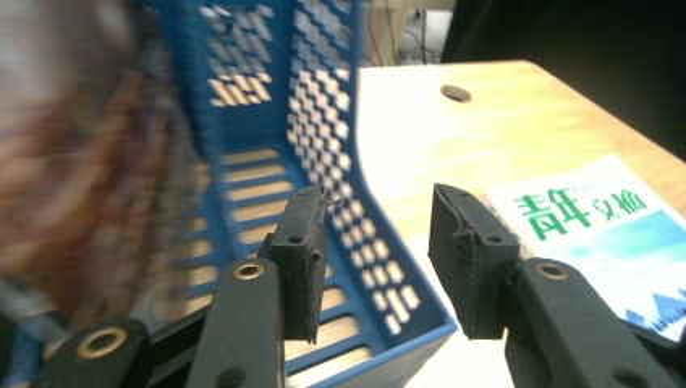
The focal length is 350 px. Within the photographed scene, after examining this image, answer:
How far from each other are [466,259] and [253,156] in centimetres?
29.9

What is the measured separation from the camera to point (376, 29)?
5.628ft

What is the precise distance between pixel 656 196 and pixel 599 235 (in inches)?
4.26

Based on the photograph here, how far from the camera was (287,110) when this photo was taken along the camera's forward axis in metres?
0.337

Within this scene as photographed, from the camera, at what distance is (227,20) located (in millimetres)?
265

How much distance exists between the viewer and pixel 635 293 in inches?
11.41

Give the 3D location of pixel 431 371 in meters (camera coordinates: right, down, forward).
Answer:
(0.059, 0.120, 0.236)

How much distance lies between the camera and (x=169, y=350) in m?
0.062

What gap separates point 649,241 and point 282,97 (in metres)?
0.378

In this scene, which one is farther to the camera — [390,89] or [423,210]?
[390,89]

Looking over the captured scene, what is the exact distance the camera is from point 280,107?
33.8 cm

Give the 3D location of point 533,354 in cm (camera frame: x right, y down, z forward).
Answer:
(3.4, 2.9, 6.3)

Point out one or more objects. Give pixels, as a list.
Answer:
- blurred cover (80, 162)

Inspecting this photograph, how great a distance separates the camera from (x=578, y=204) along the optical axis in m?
0.357

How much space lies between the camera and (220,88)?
30.2 cm

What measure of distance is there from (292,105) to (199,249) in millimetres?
150

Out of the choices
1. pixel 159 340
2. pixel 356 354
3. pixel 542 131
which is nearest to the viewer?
pixel 159 340
